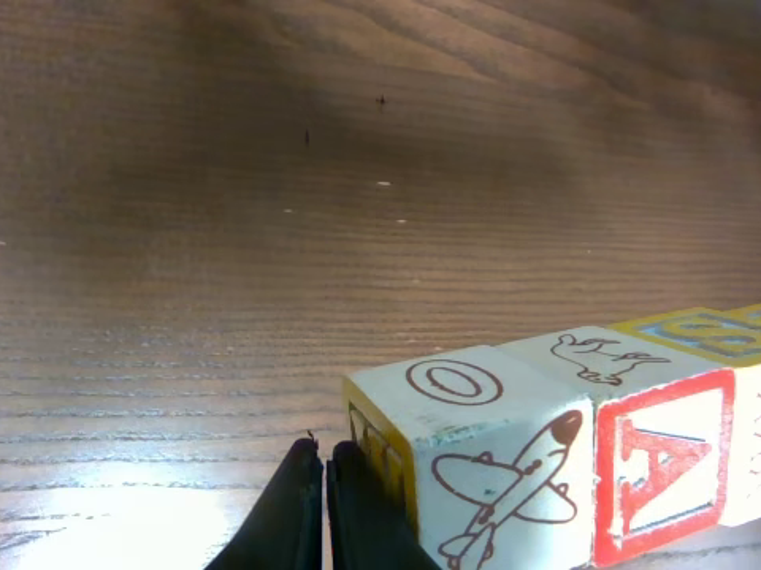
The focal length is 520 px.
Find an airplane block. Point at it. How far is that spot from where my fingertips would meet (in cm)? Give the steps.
Where the fingertips would meet: pixel (323, 467), depth ≈ 9.5 cm
Airplane block: pixel (471, 428), depth ≈ 7.7 cm
Ahead = object depth - fingertip depth = 7.7 - 9.5 = -1.8 cm
Right of the fingertips ≈ 2.2 cm
Down from the fingertips ≈ -1.2 cm
Straight-line distance = √(ahead² + right² + down²) = √((-1.8)² + 2.2² + (-1.2)²) = 3.1 cm
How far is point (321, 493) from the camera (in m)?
0.078
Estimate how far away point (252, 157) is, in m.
0.201
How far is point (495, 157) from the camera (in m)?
0.240
